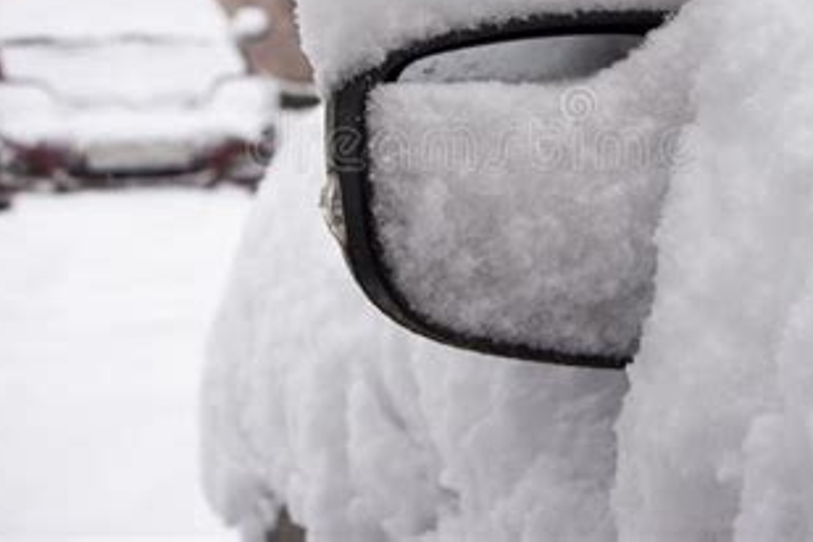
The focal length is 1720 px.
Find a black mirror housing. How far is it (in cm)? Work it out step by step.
Position in the image: (361, 177)
Opposite edges: (393, 319), (488, 24)
Apparent span = sqrt((488 - 393)^2 + (319 - 24)^2) = 310 px
Actual span ≈ 14.8 cm
Depth = focal length * actual span / apparent span = 1720 * 14.8 / 310 = 82.1 cm
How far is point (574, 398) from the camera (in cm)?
85.0
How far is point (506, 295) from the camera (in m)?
0.82
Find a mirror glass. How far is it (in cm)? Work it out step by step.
Position in the image: (524, 190)
Opposite edges: (503, 43), (551, 348)
Apparent span = sqrt((551 - 503)^2 + (348 - 43)^2) = 309 px
Actual span ≈ 14.7 cm
Depth = focal length * actual span / apparent span = 1720 * 14.7 / 309 = 81.8 cm
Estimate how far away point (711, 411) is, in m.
0.77
